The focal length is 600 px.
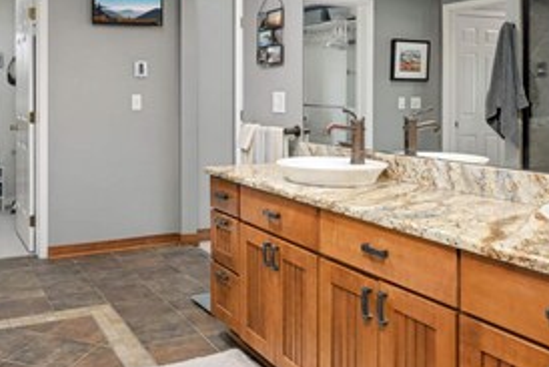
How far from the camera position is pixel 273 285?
8.47 feet

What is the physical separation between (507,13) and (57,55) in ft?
10.2

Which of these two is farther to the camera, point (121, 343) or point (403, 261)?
point (121, 343)

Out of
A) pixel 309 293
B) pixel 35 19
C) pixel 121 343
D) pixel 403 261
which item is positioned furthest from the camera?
pixel 35 19

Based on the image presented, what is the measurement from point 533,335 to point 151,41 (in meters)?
3.66

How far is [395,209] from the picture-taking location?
2.05m

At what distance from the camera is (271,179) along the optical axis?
8.82ft

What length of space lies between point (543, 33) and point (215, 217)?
5.37ft

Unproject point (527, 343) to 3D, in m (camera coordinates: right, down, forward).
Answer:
(0.57, 0.35, 1.57)

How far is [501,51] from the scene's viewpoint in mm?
2309

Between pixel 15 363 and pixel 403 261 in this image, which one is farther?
pixel 15 363

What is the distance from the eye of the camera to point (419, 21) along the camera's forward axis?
261 centimetres

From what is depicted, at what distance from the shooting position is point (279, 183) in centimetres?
257

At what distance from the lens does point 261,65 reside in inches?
143

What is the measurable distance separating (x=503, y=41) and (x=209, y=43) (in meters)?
2.91

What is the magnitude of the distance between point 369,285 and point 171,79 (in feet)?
10.1

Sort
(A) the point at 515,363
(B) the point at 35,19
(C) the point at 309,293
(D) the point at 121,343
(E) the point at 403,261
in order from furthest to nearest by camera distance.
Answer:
(B) the point at 35,19, (D) the point at 121,343, (C) the point at 309,293, (E) the point at 403,261, (A) the point at 515,363

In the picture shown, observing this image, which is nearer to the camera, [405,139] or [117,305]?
[405,139]

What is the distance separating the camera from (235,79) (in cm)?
502

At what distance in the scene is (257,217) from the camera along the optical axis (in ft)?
8.77

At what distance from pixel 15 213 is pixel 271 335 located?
3.92 meters

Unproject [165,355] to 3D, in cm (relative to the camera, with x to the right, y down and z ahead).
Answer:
(-52, 78, 289)

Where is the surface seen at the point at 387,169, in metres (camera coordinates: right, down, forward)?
(0.48, -0.08, 2.76)
